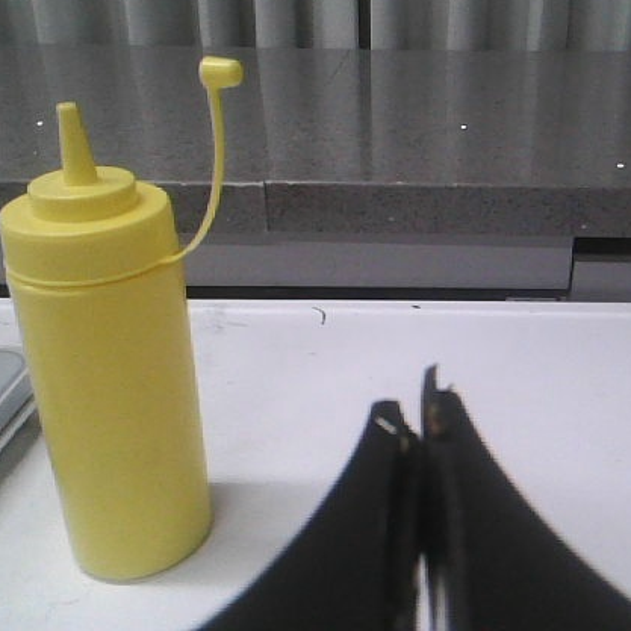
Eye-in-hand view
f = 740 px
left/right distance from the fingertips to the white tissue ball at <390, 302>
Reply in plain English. I can't answer that: there isn't a white tissue ball in the photo.
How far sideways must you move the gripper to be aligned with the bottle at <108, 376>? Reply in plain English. From here, 11.6 cm left.
